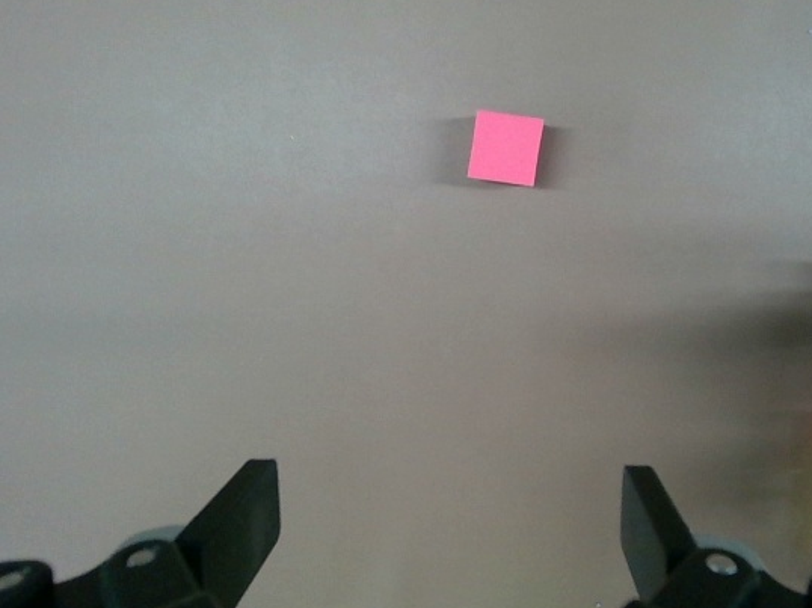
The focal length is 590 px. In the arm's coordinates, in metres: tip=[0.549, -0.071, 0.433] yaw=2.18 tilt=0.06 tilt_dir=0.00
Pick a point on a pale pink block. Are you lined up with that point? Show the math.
Pale pink block: at (504, 154)
Where the gripper would land: (491, 278)
Offset right in the image ≈ 0.015 m
Offset up in the image ≈ 0.119 m
Image right, in the arm's axes = (cos(yaw), sin(yaw)) = (cos(2.18), sin(2.18)) = (-0.572, 0.820)
Image up, in the arm's axes = (-sin(yaw), cos(yaw)) = (-0.820, -0.572)
Move = offset right × image right + offset up × image up = 0.015 × (-0.572, 0.820) + 0.119 × (-0.820, -0.572) = (-0.106, -0.056) m
New position = tip + move = (0.549, -0.071) + (-0.106, -0.056) = (0.443, -0.127) m
Distance to move = √((-0.106)² + (-0.056)²) = 0.120 m
Lined up (within 0.02 m)? 0.120 ≥ 0.02, so no
